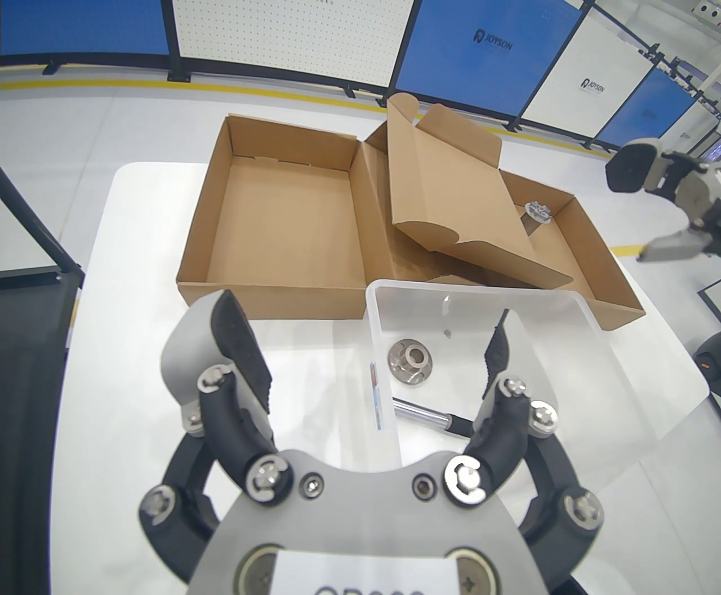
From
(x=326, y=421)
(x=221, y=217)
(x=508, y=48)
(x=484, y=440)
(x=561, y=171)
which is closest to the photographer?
(x=484, y=440)

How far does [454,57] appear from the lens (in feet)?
5.967

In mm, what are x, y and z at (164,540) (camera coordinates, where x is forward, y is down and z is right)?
(60, 59, -47)

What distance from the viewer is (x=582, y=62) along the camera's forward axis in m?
2.001

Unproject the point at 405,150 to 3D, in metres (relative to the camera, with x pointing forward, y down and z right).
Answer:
(0.400, -0.225, 0.072)

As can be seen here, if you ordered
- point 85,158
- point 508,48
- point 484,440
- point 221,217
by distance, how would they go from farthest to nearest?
point 508,48
point 85,158
point 221,217
point 484,440

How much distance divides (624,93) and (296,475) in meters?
4.008

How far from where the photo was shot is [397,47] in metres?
1.691

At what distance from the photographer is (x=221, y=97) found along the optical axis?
5.143 ft

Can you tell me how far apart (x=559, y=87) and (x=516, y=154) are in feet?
2.467

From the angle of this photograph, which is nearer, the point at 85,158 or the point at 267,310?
the point at 267,310

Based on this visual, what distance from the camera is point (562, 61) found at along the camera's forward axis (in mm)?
1975

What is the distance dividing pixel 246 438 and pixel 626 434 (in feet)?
1.318

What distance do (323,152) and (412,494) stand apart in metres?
0.510

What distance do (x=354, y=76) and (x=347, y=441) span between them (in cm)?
227.1

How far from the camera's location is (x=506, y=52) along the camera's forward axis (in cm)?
184.5

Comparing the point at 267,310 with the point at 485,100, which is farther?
the point at 485,100

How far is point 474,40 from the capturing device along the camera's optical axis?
5.724 feet

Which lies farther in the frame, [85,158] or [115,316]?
[85,158]

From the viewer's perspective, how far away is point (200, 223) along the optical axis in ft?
1.013

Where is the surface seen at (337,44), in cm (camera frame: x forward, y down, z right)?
(161.3, -161.2, -12.8)

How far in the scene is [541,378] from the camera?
87 millimetres

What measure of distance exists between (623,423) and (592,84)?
336.6 cm
